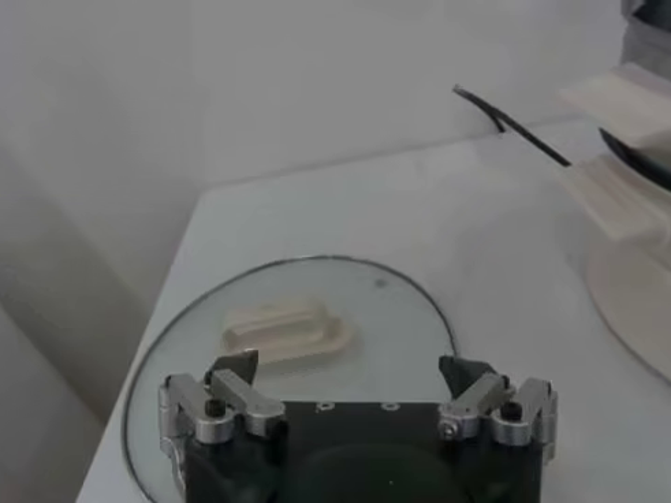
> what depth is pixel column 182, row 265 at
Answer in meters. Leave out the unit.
0.526
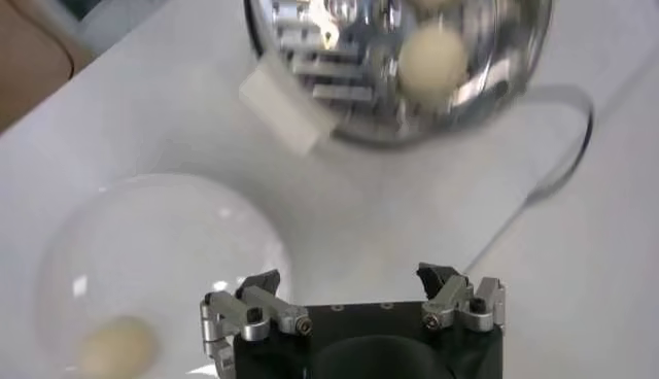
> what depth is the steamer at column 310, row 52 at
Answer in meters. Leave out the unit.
0.346
